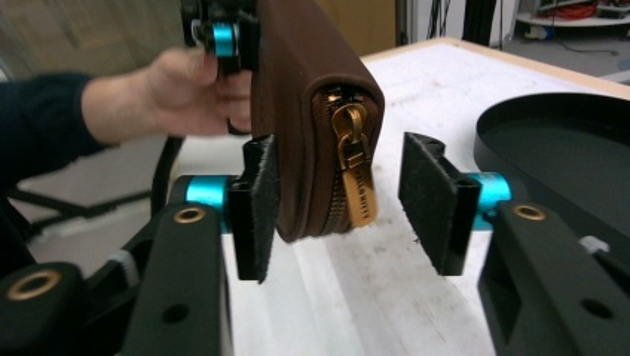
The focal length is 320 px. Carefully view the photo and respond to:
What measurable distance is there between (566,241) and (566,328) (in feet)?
0.078

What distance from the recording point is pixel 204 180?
9.3cm

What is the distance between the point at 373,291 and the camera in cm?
21.8

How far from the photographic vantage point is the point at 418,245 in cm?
24.3

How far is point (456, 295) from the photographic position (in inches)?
8.10

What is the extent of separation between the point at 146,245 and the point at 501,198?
0.090 meters

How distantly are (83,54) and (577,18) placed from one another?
309.0 cm

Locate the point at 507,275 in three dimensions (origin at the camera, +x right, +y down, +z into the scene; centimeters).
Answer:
(4.5, 2.3, 7.6)

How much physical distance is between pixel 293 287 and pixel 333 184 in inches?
4.88

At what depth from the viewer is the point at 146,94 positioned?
0.294 meters

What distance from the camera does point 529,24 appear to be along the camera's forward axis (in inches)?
95.01

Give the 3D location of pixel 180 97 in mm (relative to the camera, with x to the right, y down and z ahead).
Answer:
(-118, -71, 284)

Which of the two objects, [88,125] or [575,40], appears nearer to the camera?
[88,125]

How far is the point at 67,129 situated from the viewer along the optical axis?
1.066ft

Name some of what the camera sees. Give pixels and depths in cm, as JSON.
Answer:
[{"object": "pouch", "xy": [312, 111], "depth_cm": 12.4}]

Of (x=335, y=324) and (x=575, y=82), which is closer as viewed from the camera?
(x=335, y=324)

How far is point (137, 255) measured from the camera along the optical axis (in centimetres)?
7.5

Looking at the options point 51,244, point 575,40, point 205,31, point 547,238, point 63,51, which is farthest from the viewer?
point 575,40
